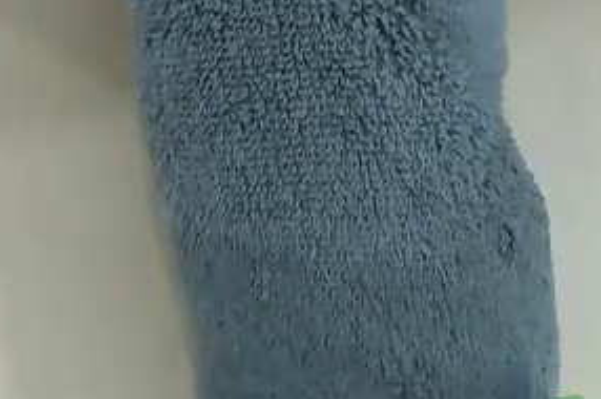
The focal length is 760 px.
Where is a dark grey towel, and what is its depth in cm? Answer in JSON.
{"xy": [349, 263], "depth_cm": 13.5}
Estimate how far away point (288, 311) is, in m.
0.141
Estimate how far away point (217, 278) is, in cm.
14.7
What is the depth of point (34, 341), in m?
0.192
